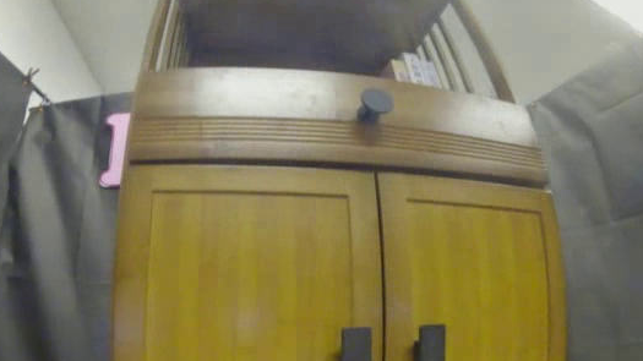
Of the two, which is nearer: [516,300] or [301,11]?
[516,300]

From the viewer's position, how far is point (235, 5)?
2.207ft

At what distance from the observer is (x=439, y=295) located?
341 millimetres

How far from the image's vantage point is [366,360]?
0.913 feet

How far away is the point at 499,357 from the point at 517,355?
0.086 ft

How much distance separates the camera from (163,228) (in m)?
0.308

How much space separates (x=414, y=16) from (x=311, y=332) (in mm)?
701

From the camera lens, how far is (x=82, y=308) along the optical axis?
731mm

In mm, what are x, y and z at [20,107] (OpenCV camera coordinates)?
(-911, -330, 962)

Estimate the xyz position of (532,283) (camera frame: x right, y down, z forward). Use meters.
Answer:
(0.234, 0.108, 0.369)

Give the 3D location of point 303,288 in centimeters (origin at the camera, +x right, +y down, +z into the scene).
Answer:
(-1.4, 10.2, 31.6)

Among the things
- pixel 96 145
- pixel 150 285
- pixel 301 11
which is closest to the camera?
pixel 150 285

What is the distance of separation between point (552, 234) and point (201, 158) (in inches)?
15.35

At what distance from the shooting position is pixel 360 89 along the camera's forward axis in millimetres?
422

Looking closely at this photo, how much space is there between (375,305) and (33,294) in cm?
82.6

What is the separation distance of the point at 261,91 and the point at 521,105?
1.115 feet

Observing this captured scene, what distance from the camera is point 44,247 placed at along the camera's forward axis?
0.770 meters

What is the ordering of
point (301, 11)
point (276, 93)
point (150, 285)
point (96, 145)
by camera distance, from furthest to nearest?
point (96, 145) > point (301, 11) > point (276, 93) > point (150, 285)

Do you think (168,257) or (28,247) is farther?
(28,247)

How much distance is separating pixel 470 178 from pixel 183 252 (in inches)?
11.86

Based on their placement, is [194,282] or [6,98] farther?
[6,98]

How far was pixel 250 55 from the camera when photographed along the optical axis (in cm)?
78.8

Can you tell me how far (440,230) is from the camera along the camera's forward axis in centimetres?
36.6
